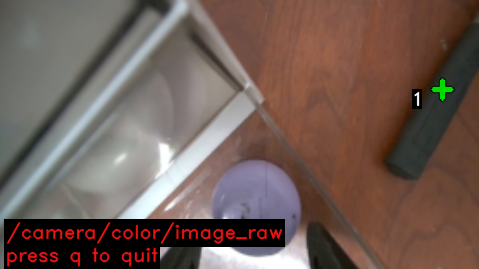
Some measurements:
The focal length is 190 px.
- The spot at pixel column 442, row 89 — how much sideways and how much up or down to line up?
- right: 9.8 centimeters, then up: 6.1 centimeters
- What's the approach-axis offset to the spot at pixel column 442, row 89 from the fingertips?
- 3.6 centimeters
